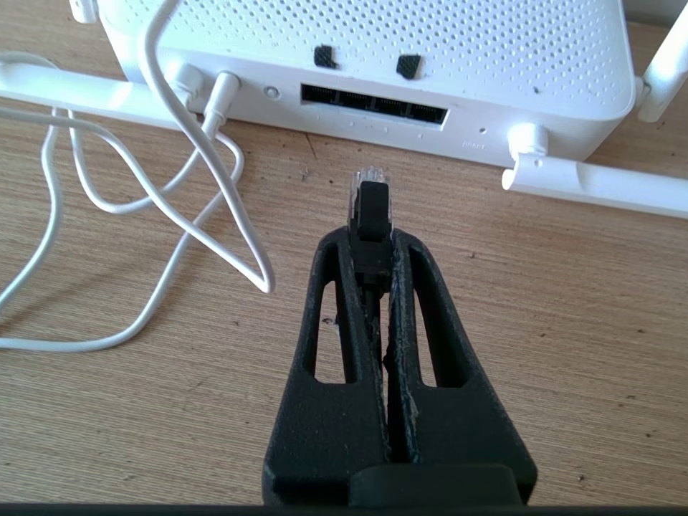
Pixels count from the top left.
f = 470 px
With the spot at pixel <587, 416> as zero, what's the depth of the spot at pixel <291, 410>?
Roughly -8.3 cm.

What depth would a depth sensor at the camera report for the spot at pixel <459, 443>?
Roughly 7.3 cm.

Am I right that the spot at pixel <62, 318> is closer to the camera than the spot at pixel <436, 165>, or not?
Yes.

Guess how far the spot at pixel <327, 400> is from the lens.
Roughly 7.8 cm.

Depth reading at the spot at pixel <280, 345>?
Roughly 16.2 cm.

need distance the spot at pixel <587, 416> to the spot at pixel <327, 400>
Roughly 12.1 cm.

